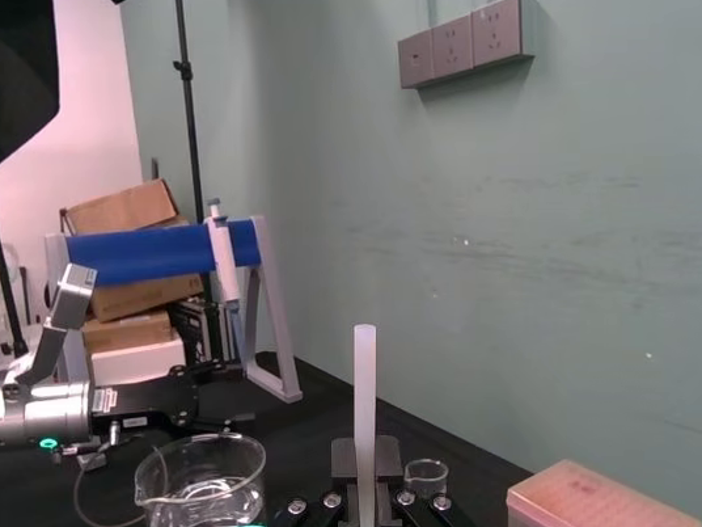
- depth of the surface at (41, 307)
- 2.37 m.
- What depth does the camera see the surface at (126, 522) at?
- 0.49 m.
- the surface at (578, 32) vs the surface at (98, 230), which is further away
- The surface at (98, 230).
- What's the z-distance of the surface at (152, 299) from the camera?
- 1.92 m.
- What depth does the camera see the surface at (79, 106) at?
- 2.38 m.
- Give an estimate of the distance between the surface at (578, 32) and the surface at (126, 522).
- 0.82 m.
